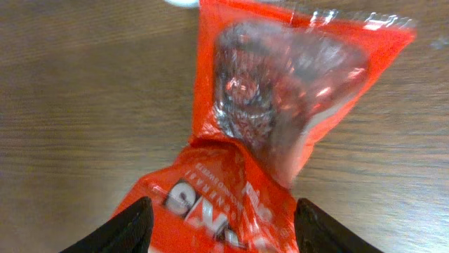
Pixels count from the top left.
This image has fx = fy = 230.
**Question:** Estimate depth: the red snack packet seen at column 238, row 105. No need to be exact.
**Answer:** 117 mm.

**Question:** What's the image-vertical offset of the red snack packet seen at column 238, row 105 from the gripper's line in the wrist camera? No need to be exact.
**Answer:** 32 mm up.

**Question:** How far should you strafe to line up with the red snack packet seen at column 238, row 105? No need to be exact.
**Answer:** 8 mm to the right.

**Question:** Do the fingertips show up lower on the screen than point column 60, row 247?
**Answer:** No.

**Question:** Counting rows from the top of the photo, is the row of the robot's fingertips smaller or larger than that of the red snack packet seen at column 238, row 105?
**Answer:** Larger.

